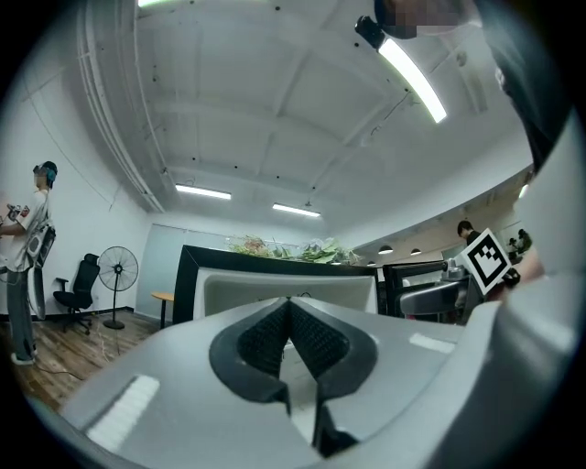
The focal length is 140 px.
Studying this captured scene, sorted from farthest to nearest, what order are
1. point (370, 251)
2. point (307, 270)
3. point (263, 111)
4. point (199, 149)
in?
point (370, 251) > point (199, 149) > point (263, 111) > point (307, 270)

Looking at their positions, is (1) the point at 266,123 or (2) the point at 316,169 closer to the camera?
(1) the point at 266,123

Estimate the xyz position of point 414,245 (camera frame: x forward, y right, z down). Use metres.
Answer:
(3.955, 4.304, 0.427)

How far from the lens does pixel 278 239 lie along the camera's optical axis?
4.64 m

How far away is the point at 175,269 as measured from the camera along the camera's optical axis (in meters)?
2.92

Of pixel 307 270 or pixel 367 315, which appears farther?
pixel 307 270

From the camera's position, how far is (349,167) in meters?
3.15

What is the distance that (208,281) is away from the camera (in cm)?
14.2

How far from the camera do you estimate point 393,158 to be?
268.4cm

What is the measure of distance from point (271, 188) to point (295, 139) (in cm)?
160.2

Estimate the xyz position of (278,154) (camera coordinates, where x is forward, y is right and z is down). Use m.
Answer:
(2.956, -0.324, -1.837)

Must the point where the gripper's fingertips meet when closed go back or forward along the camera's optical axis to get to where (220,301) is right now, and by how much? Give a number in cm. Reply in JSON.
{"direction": "forward", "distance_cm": 19.2}

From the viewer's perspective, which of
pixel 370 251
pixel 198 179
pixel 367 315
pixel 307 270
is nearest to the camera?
pixel 367 315

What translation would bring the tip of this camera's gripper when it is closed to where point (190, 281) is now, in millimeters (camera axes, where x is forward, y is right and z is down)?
(16, -119, 0)

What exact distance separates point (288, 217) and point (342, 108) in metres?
3.64

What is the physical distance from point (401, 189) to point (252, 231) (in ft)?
15.14

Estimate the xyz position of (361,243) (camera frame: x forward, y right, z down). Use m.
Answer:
(4.131, 2.183, 0.326)

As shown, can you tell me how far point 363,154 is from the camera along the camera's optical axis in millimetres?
2752

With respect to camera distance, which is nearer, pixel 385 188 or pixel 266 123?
pixel 266 123

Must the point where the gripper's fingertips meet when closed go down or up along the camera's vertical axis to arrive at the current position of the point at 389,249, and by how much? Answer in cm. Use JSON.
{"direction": "down", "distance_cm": 57.5}

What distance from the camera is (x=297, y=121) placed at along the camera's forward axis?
87.79 inches

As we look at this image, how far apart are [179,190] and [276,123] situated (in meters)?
3.25

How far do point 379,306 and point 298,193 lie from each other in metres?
4.09

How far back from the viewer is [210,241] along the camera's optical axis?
3630 mm

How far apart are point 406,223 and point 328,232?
2.81m

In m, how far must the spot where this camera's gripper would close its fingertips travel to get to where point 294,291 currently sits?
0.34

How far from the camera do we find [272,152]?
2.90 m
